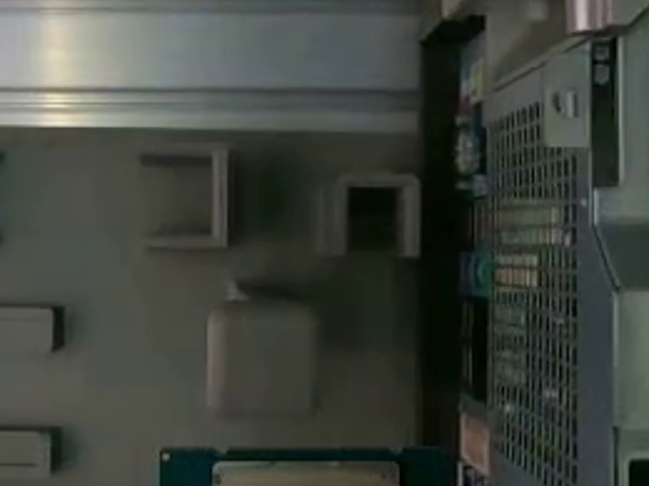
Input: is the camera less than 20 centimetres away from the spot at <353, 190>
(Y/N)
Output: N
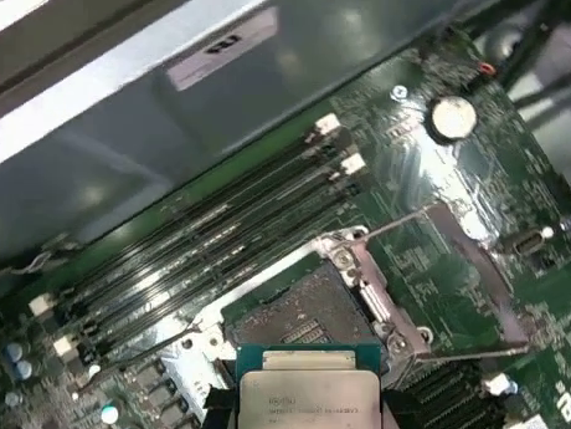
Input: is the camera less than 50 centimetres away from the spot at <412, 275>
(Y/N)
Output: Y
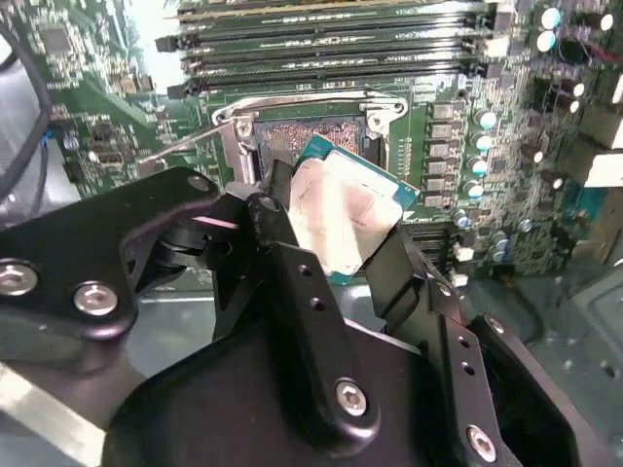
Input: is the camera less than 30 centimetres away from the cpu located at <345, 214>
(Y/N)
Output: Y
